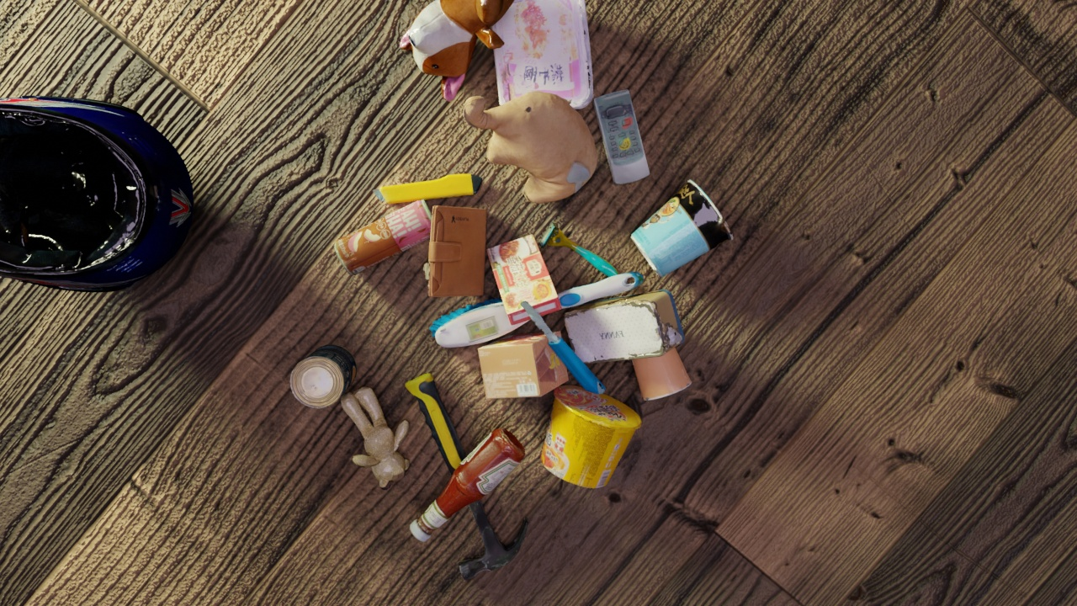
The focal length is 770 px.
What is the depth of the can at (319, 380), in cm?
111.3
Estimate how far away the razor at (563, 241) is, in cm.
116.5
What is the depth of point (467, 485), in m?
1.111
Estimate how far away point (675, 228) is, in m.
1.083
